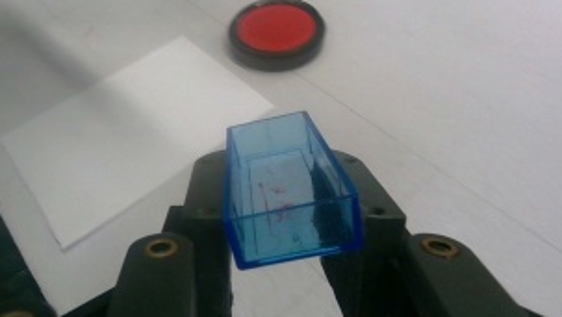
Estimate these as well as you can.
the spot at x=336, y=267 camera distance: 8.8 centimeters.
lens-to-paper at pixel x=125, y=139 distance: 24.4 centimeters.
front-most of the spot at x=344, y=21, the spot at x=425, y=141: The spot at x=425, y=141.
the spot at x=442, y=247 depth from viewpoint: 7.5 centimeters.
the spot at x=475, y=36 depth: 29.9 centimeters.
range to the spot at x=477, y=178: 22.9 centimeters.
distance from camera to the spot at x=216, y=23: 31.3 centimeters.
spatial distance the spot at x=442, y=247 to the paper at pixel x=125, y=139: 21.3 centimeters.
